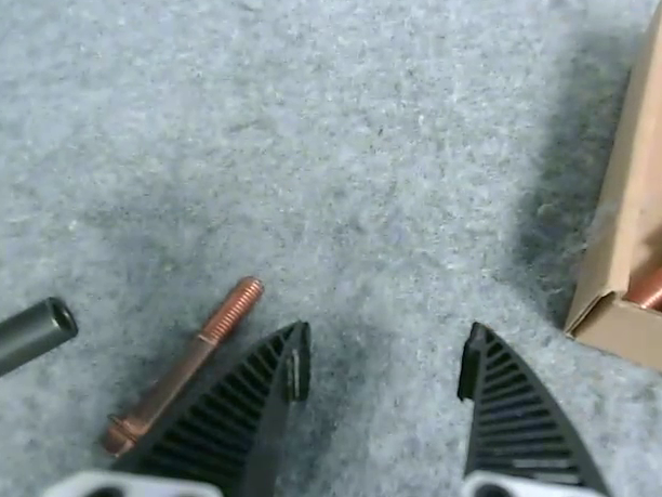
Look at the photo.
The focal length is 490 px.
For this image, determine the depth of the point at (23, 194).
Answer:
Approximately 21.8 cm.
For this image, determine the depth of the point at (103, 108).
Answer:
Approximately 23.9 cm.
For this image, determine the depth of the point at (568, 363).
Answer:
Approximately 15.8 cm.
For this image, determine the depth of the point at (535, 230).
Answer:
Approximately 18.4 cm.
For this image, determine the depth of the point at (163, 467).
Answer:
Approximately 8.1 cm.
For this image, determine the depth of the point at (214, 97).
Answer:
Approximately 23.6 cm.
